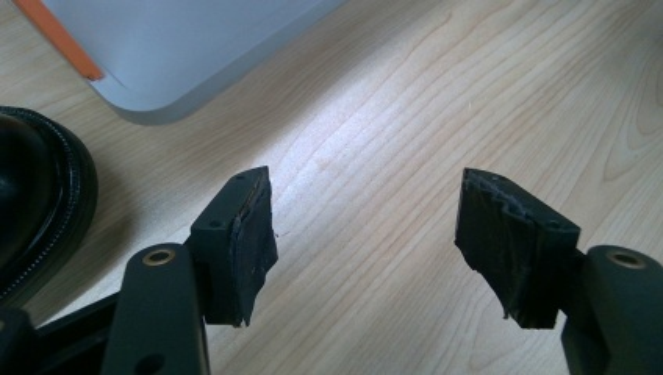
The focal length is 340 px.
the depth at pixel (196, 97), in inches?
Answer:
6 inches
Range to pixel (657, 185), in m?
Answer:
0.19 metres
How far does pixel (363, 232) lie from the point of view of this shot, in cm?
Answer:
15 centimetres
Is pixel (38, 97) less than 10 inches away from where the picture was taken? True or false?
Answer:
True
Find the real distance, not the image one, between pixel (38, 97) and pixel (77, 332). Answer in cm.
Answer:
14 centimetres
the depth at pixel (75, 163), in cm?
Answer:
12 centimetres
